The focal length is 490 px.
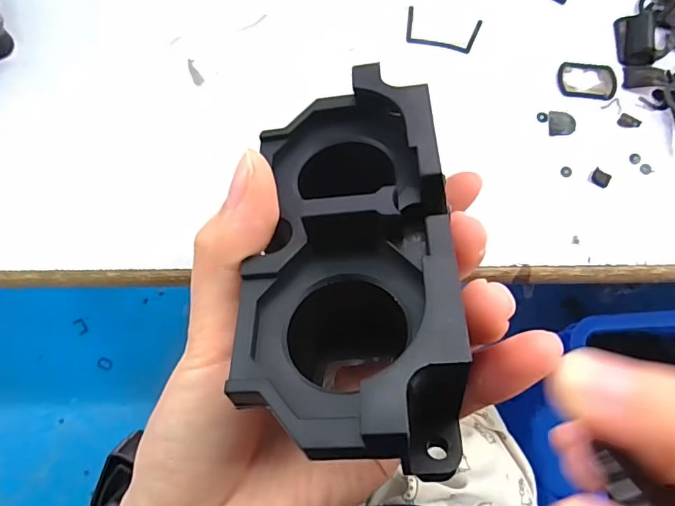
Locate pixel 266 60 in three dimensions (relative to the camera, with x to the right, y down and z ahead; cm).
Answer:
(-3.0, -8.2, 20.9)

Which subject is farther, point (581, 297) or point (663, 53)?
point (581, 297)

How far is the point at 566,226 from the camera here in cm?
19.3

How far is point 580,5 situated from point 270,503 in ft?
0.77

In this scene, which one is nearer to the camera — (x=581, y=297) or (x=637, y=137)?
(x=637, y=137)

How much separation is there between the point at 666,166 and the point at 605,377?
15.9 centimetres

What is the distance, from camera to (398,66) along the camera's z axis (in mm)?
207

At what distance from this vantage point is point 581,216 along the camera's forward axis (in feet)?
0.64

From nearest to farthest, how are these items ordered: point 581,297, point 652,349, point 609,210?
point 609,210 < point 652,349 < point 581,297

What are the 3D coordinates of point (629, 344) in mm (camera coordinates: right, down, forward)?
(473, 148, 776)

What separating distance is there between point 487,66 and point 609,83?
0.171 feet

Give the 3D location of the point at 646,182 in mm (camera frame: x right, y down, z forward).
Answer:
(127, -29, 197)

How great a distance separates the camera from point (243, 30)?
211 mm

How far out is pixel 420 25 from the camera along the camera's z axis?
0.21 meters

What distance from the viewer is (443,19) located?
21.3 cm

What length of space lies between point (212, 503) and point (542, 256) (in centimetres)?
14.4

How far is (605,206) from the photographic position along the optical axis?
195 mm

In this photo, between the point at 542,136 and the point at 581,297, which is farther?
the point at 581,297

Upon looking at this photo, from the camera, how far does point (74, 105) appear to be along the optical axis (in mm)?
211

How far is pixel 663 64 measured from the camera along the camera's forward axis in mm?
207

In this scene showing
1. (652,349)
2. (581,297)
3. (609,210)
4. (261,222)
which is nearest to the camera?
(261,222)

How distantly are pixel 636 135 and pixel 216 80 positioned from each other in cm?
17.7
